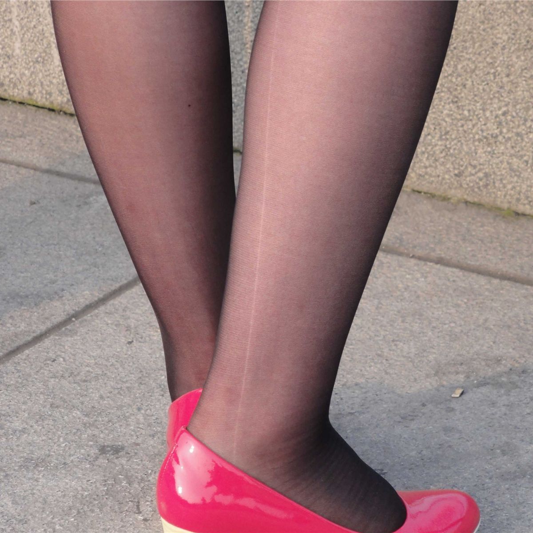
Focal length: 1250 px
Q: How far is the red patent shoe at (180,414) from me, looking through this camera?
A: about 92.3 cm
